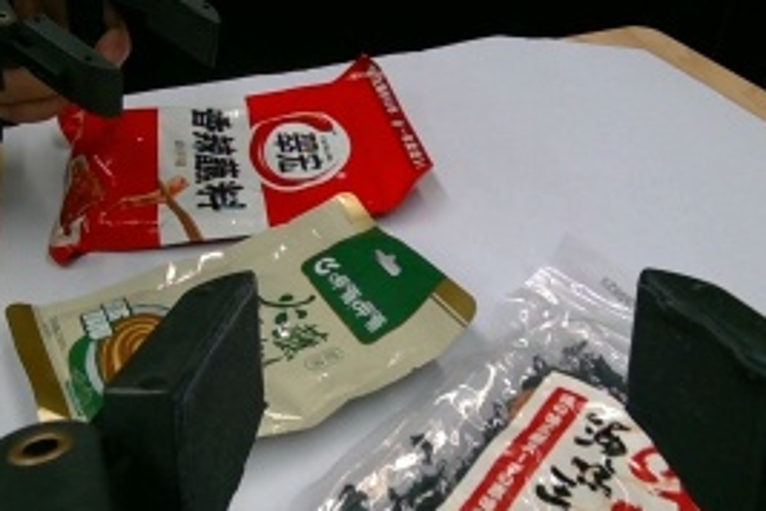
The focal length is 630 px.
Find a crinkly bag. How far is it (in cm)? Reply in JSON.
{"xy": [193, 173], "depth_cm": 37.1}
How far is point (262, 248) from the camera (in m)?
0.335
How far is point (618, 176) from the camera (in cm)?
39.4
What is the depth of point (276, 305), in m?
0.303
